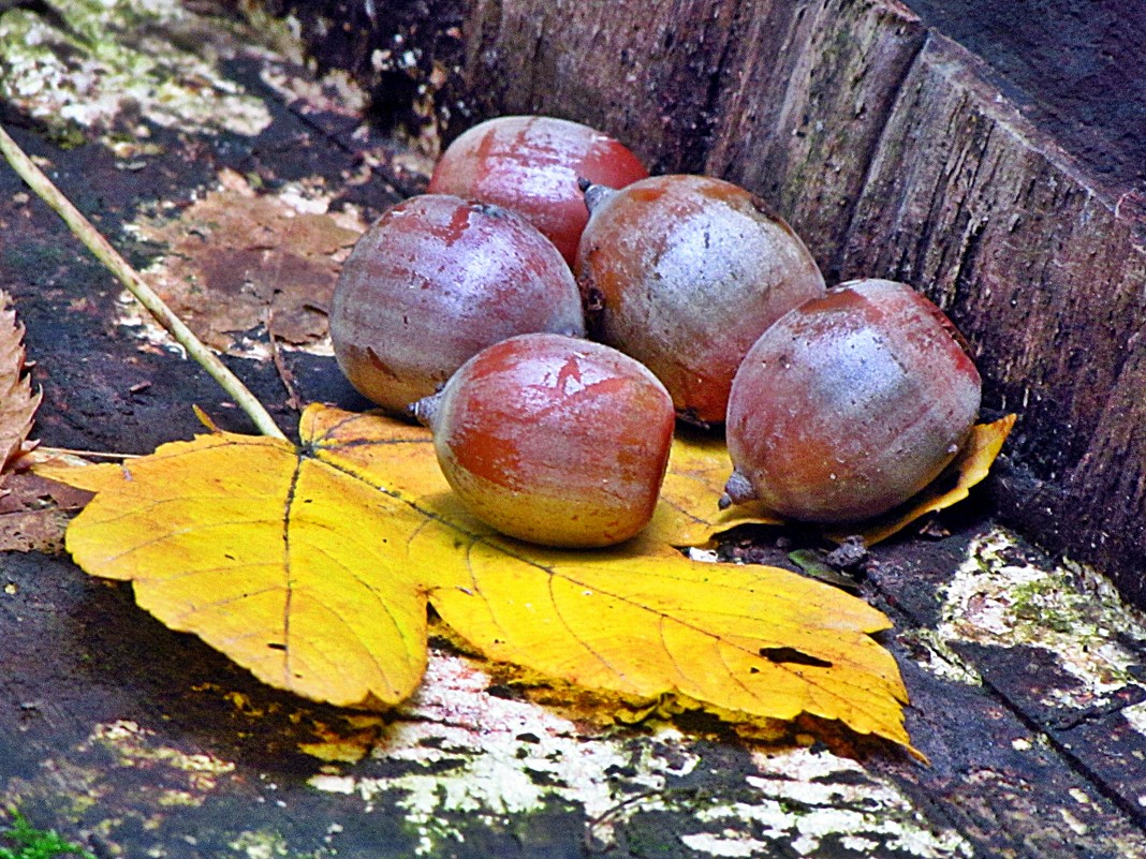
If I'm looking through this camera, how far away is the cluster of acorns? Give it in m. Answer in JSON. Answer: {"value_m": 0.181}
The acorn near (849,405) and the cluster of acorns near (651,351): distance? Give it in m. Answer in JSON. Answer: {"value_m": 0.022}
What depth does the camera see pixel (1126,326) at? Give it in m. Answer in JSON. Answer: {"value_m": 0.165}
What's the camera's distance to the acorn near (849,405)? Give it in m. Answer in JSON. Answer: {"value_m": 0.166}
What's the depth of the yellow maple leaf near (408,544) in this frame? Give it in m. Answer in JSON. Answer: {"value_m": 0.156}
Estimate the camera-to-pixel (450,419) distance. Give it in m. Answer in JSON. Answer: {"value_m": 0.162}
